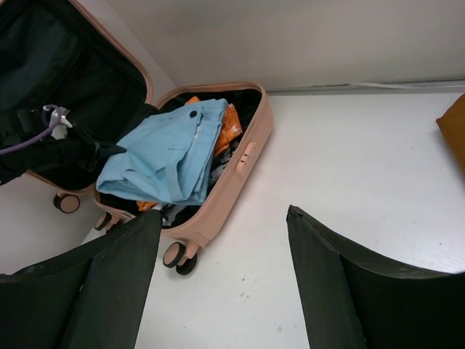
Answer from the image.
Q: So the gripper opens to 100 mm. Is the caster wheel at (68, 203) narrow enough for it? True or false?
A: True.
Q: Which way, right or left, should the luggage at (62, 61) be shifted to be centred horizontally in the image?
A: Right.
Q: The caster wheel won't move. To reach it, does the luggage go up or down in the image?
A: Down.
